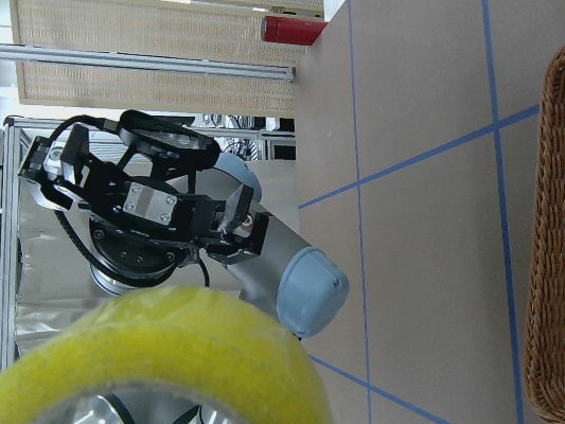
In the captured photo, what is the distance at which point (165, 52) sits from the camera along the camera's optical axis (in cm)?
175.9

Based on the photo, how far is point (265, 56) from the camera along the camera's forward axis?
72.65 inches

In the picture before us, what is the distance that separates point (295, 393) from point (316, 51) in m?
1.220

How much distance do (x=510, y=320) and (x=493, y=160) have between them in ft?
0.652

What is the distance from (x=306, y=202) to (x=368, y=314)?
437mm

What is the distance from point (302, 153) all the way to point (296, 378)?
1248mm

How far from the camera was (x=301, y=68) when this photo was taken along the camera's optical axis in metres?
1.357

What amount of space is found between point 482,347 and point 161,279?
0.461 metres

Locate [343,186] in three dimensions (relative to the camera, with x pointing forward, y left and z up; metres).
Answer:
(1.078, -0.135, 0.057)

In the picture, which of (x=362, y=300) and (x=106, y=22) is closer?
(x=362, y=300)

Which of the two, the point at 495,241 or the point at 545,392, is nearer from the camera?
the point at 545,392

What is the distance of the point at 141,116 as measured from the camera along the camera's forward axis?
398 millimetres

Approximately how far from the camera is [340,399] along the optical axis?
3.617 feet

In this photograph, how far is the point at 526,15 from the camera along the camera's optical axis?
56.9 cm

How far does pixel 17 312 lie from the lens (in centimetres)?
170.0

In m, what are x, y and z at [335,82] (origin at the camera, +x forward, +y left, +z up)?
(1.121, -0.121, 0.297)

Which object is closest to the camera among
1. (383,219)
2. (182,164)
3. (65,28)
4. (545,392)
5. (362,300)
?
(182,164)

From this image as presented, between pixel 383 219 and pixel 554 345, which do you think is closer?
pixel 554 345

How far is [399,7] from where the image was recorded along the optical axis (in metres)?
0.847

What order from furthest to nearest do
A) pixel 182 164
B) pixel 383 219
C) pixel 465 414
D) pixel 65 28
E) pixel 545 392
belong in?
pixel 65 28
pixel 383 219
pixel 465 414
pixel 545 392
pixel 182 164

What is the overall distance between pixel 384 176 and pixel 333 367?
49.7 centimetres

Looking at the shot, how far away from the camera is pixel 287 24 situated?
1.250 m

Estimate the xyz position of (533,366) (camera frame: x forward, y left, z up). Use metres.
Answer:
(0.466, -0.237, -0.146)
